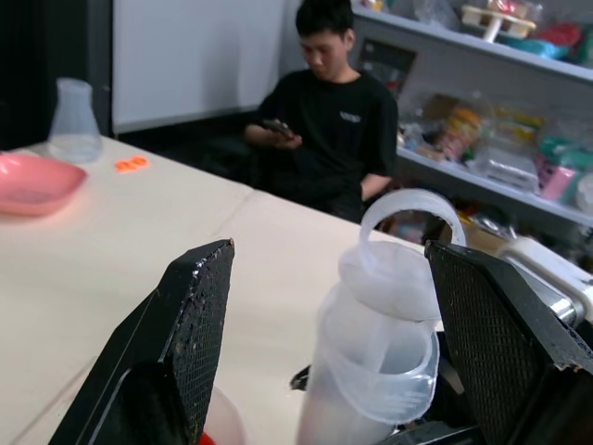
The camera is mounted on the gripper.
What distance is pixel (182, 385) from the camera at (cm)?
6.3
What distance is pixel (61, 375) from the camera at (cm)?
32.1
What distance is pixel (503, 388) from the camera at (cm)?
6.8
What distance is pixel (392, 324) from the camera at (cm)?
11.7
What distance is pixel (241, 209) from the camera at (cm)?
67.0
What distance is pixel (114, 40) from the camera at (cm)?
91.8
